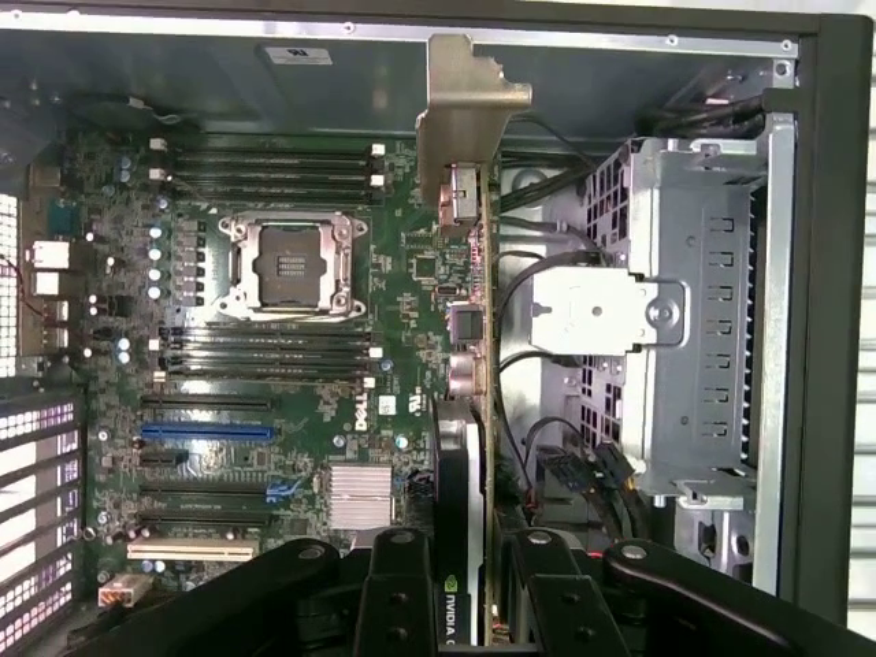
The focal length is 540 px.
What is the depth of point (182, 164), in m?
0.37
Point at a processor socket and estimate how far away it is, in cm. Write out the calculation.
Pixel: (290, 266)
Edges: (231, 265), (353, 267)
Span in pixels = √((353 − 231)² + (267 − 265)²) = 122 px
Real span ≈ 8.4 cm
Distance from the camera = focal length × real span / span in pixels = 540 × 8.4 / 122 = 37.2 cm
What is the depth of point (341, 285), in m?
0.37
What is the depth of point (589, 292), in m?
0.30
